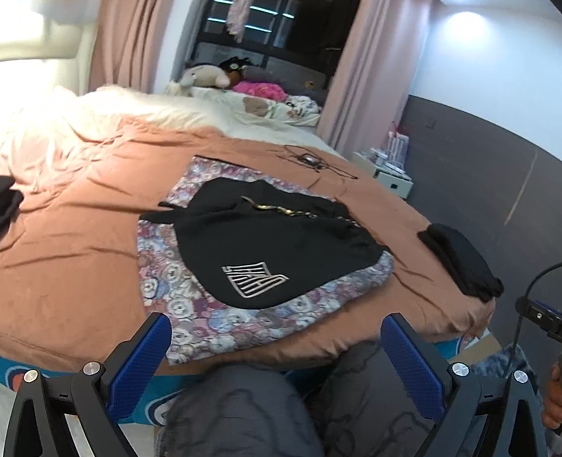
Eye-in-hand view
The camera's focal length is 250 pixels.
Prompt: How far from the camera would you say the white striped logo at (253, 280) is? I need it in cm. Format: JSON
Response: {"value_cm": 37}

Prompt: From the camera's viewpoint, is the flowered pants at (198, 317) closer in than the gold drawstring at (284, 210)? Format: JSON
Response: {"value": true}

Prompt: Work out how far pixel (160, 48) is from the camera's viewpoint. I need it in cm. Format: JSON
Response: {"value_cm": 130}

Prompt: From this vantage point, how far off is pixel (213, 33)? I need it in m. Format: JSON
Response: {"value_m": 1.95}

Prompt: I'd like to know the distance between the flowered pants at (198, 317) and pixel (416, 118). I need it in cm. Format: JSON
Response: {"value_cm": 224}

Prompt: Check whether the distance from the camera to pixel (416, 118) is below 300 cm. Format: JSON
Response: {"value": true}

